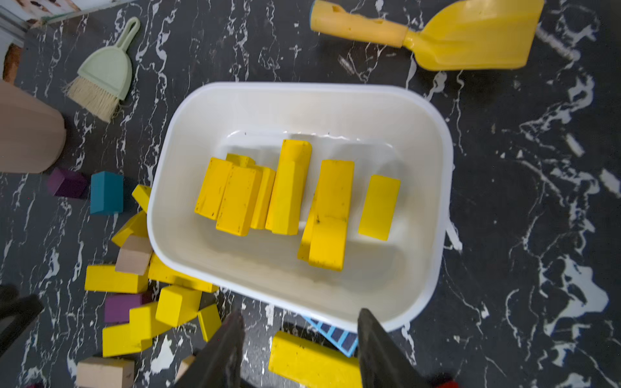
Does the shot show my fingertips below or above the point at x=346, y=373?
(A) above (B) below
(A) above
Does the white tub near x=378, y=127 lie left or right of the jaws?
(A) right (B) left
(A) right
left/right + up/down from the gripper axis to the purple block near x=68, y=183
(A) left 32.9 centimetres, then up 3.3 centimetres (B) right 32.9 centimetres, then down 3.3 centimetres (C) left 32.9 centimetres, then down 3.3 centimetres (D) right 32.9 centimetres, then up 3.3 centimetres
(C) left 32.9 centimetres, then down 3.3 centimetres
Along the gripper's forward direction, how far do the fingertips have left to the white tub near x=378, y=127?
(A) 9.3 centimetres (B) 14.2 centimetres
(B) 14.2 centimetres
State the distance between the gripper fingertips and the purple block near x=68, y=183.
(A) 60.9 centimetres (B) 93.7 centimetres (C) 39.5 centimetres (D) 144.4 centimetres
(C) 39.5 centimetres
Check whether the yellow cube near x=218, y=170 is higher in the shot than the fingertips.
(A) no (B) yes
(B) yes
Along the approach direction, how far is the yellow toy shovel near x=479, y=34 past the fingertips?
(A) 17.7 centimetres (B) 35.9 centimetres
(A) 17.7 centimetres
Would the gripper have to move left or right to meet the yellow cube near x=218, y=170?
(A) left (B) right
(A) left
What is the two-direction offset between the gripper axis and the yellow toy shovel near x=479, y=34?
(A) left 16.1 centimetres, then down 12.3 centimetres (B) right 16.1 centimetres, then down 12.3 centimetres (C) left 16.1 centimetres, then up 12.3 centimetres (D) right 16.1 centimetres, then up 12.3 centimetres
(D) right 16.1 centimetres, then up 12.3 centimetres
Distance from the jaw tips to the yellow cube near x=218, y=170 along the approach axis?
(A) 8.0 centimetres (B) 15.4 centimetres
(B) 15.4 centimetres
